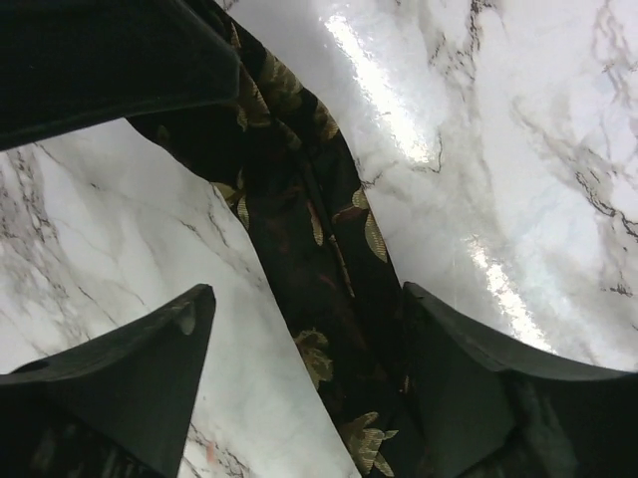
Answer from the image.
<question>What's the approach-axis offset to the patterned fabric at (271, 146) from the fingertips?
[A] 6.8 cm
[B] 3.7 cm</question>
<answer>[B] 3.7 cm</answer>
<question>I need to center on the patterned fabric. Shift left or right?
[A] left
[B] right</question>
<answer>[A] left</answer>
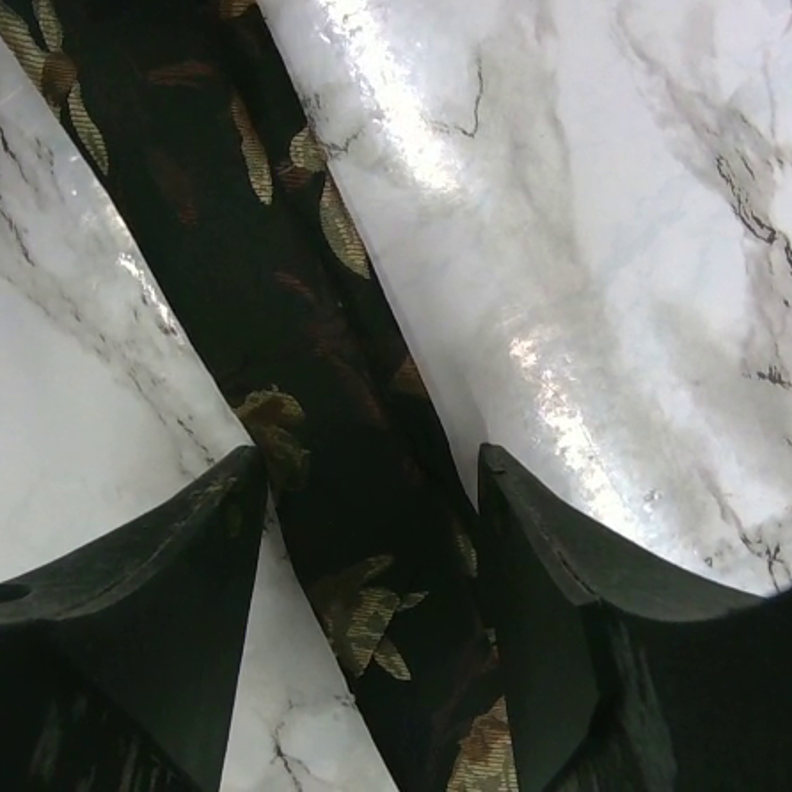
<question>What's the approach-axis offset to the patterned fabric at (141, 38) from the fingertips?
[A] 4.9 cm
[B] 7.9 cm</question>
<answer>[A] 4.9 cm</answer>
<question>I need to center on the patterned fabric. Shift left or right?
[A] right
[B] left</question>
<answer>[B] left</answer>
